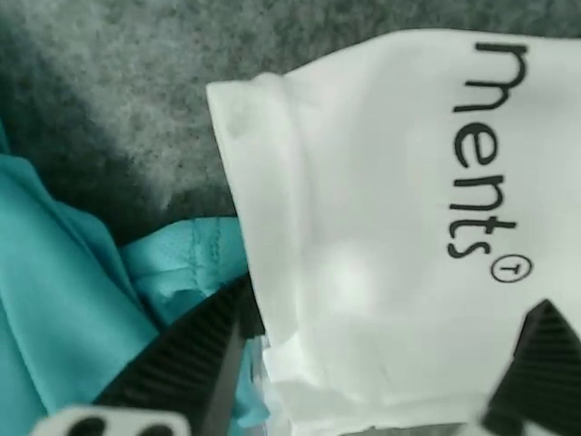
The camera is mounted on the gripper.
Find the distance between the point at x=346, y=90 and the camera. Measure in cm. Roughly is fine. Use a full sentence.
Seen from the camera, the point at x=346, y=90 lies at a depth of 10 cm.
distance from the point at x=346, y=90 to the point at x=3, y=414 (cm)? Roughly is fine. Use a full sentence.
The real-world distance between the point at x=346, y=90 and the point at x=3, y=414 is approximately 11 cm.
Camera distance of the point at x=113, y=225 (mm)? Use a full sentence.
Relative to the camera, the point at x=113, y=225 sits at a depth of 125 mm.
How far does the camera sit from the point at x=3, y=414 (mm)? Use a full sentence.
The point at x=3, y=414 sits 87 mm from the camera.
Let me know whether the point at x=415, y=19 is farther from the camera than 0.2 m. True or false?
false
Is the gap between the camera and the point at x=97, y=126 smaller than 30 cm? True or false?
true
